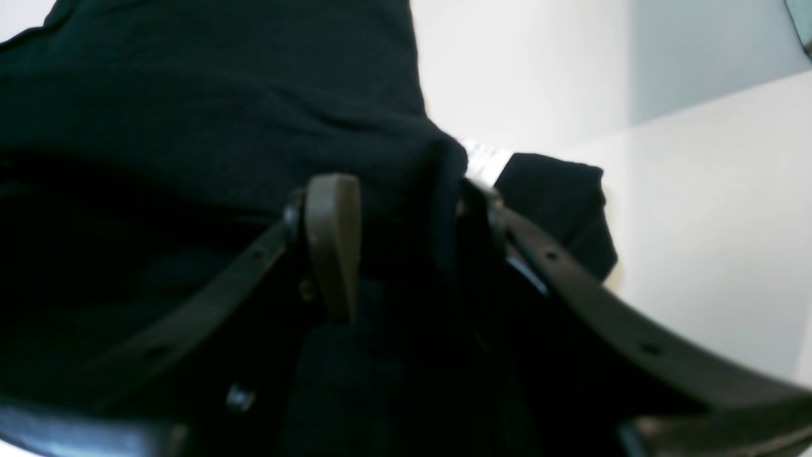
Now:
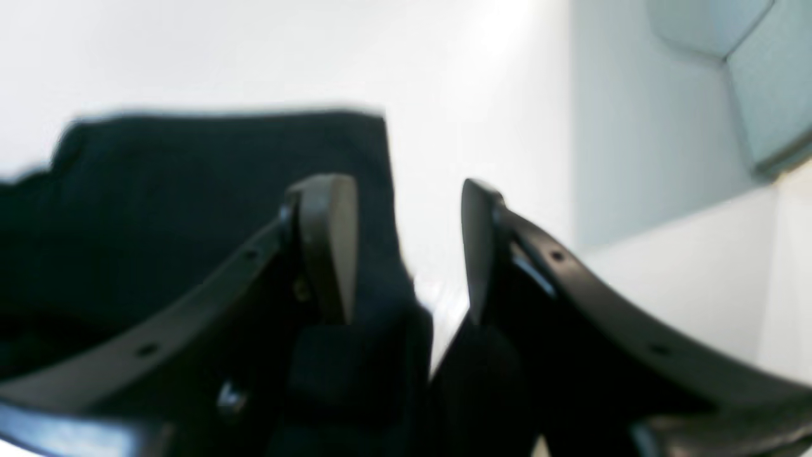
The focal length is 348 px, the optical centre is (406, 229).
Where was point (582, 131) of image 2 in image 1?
out of view
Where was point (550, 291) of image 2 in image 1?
on the gripper
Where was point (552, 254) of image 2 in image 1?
on the gripper
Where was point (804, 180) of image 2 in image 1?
out of view
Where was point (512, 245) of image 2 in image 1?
on the gripper
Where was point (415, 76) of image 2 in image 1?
out of view
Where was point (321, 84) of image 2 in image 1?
out of view
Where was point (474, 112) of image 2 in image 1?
out of view
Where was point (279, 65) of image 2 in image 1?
out of view
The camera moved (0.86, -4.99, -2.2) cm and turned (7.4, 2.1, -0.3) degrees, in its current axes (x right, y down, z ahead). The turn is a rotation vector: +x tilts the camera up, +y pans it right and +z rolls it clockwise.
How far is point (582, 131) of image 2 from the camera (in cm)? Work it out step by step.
Same point in image 1: out of view, so can't triangulate
Estimated depth ~ 24.9 cm
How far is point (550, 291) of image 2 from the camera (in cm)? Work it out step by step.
Same point in image 1: it moves with the camera, so can't triangulate
Estimated depth ~ 7.2 cm
